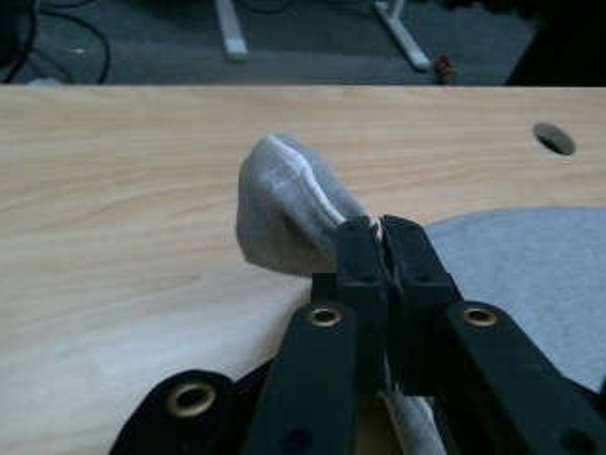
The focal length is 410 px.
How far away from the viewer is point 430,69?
1.65 metres

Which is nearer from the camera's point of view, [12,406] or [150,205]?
[12,406]

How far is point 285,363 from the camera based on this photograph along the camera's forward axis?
0.06 metres

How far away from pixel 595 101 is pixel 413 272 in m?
0.54

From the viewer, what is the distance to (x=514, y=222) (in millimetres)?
312

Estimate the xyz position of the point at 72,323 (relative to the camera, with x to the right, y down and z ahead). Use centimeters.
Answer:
(-11.9, 5.0, 22.2)

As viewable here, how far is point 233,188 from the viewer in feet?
0.96

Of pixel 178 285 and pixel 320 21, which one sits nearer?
pixel 178 285

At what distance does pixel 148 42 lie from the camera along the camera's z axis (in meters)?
1.39

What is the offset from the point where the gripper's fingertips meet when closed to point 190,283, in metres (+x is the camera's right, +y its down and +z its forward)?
(-0.084, 0.025, 0.134)

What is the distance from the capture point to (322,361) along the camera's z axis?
0.06m

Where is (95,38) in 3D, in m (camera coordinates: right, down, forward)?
(-0.657, -0.601, 1.358)

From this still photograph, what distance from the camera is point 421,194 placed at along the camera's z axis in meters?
0.33

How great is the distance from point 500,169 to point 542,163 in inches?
2.14

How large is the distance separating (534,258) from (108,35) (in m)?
1.49

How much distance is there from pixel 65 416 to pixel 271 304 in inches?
4.40

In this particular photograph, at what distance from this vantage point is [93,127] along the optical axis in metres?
0.30

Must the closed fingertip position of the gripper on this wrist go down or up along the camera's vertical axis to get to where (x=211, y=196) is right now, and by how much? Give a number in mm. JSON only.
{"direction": "up", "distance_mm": 29}

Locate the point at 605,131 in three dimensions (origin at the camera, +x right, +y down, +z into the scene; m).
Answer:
(0.344, -0.109, 0.439)

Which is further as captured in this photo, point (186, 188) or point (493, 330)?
point (186, 188)

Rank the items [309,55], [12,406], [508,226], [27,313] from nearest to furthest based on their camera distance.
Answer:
[12,406] → [27,313] → [508,226] → [309,55]

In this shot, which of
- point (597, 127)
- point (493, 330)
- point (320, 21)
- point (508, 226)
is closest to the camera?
point (493, 330)

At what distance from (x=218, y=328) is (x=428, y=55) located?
1.78 metres

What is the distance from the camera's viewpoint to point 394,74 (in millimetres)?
1574

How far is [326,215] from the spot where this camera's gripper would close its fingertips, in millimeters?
19

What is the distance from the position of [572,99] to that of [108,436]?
0.55 m

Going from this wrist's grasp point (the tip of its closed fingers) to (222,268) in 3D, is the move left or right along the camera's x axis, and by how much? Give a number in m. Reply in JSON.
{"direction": "left", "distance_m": 0.067}
